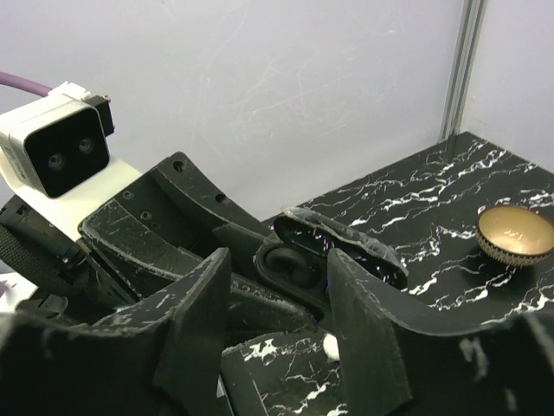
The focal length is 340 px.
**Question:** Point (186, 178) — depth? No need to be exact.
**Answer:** 8 in

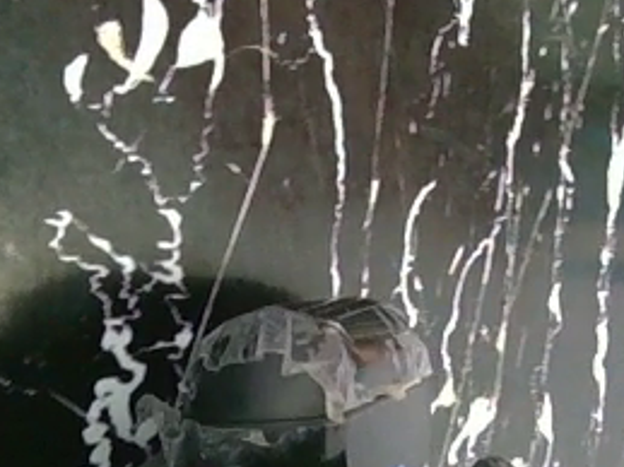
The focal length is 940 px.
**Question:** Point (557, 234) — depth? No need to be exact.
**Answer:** 10 in

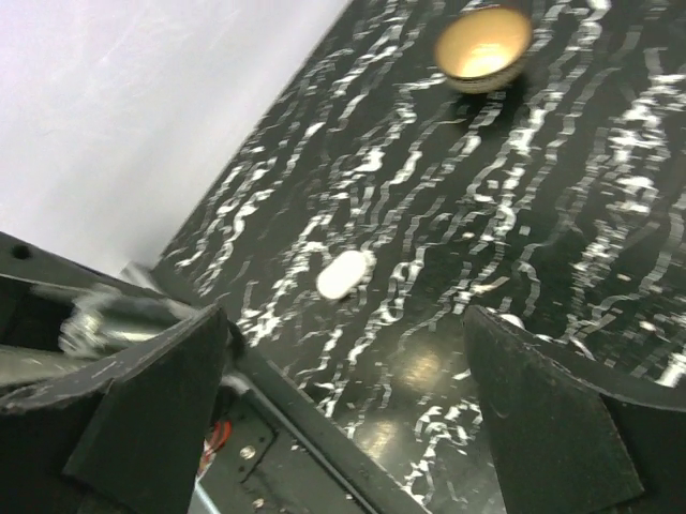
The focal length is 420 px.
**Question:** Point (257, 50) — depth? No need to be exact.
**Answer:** 27 in

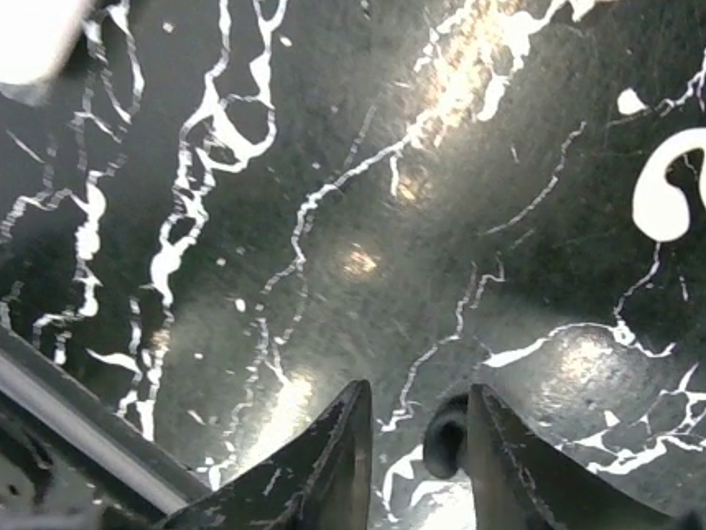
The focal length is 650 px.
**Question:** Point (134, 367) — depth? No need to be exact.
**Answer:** 10 in

